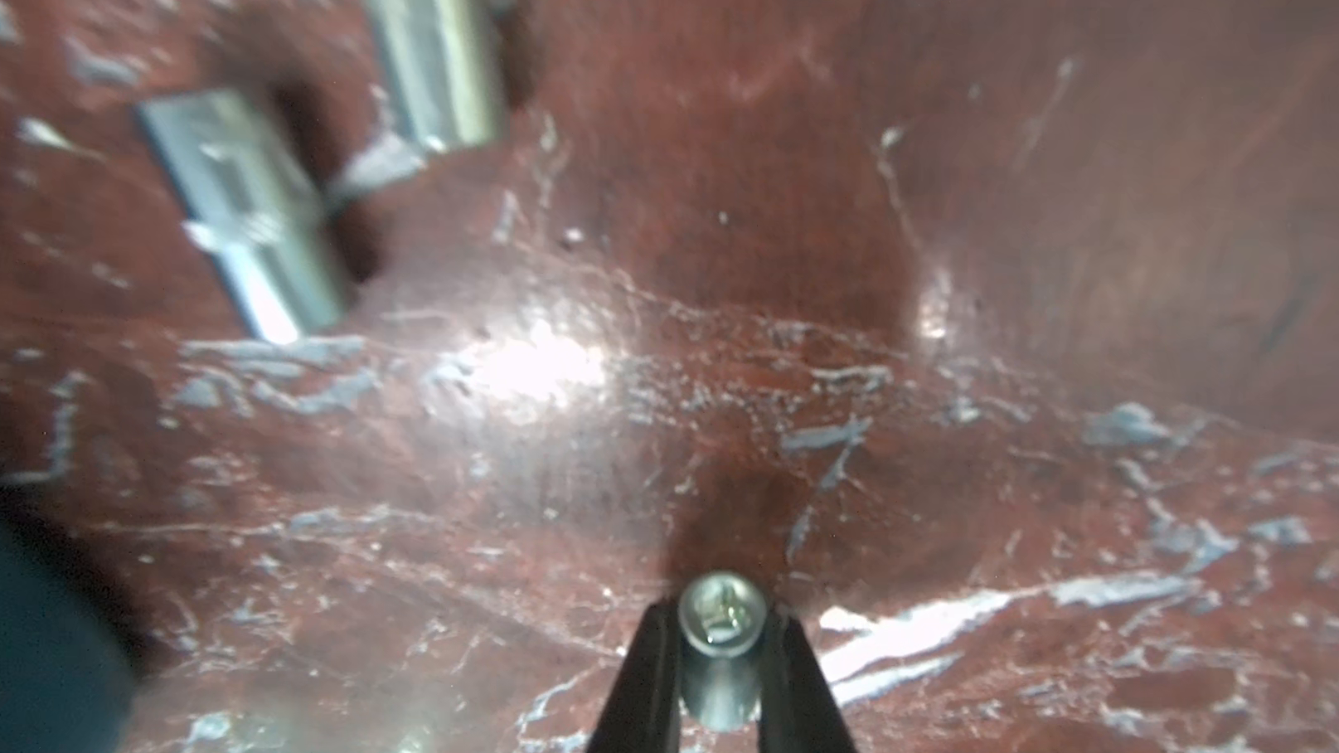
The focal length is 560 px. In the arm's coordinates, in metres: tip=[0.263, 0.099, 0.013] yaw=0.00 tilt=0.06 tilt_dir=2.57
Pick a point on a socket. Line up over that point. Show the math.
Socket: at (720, 652)
Going straight down, the gripper lands at: (719, 629)
Offset right in the picture ~ 0.000 m
Offset up in the picture ~ 0.003 m
Picture right, in the arm's axes = (cos(yaw), sin(yaw)) = (cos(0.00), sin(0.00)) = (1.000, 0.000)
Picture up, in the arm's axes = (-sin(yaw), cos(yaw)) = (0.000, 1.000)
Move = offset right * picture right + offset up * picture up = 0.000 * (1.000, 0.000) + 0.003 * (0.000, 1.000) = (0.000, 0.003) m
Goal = tip + move = (0.263, 0.099) + (0.000, 0.003) = (0.263, 0.102) m
Distance to move = sqrt(0.000**2 + 0.003**2) = 0.003 m
Lined up already (within 0.02 m)? 0.003 < 0.02, so yes
